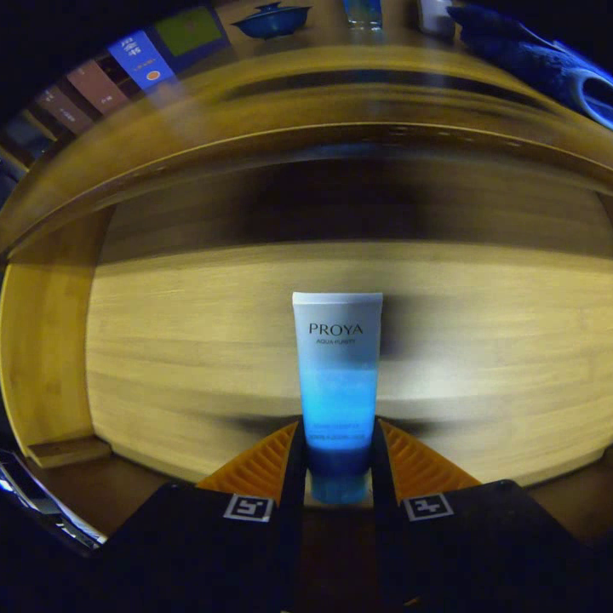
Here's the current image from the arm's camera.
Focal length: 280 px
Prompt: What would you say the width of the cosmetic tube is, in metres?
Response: 0.031 meters

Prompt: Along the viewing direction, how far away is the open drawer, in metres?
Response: 0.126 meters

